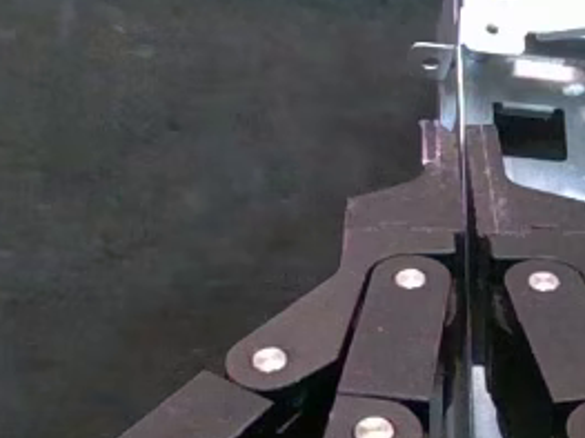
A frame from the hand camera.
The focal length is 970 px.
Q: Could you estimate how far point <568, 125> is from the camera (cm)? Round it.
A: 18 cm
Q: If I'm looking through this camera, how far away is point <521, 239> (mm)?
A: 123 mm
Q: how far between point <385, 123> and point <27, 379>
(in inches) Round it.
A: 3 in
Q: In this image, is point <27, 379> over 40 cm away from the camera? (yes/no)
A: no
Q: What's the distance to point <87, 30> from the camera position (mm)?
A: 196 mm
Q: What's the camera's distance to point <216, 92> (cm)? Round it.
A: 20 cm
